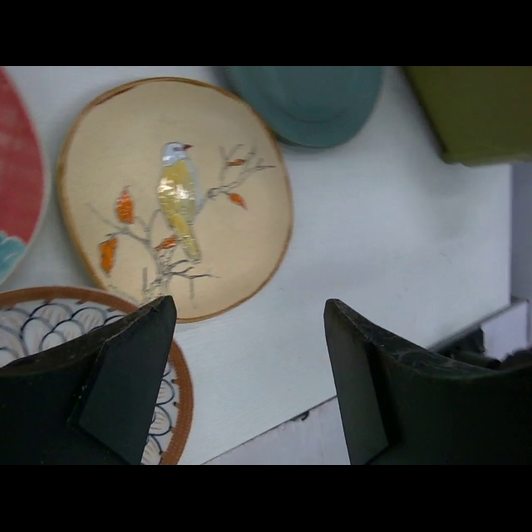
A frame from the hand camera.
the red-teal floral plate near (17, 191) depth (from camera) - 21.3 centimetres
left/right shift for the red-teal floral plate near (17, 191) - left 15.5 centimetres
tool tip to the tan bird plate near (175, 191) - 16.7 centimetres
